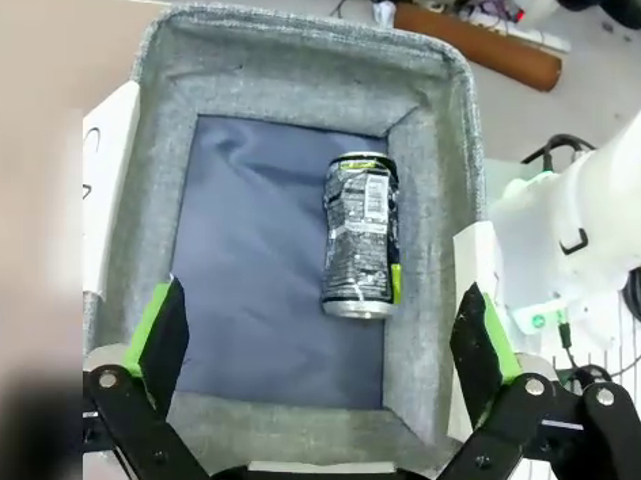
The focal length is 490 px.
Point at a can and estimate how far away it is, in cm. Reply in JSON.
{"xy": [360, 194], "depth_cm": 33.5}
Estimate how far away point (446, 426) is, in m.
0.278
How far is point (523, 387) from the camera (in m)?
0.092
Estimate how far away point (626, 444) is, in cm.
7.1
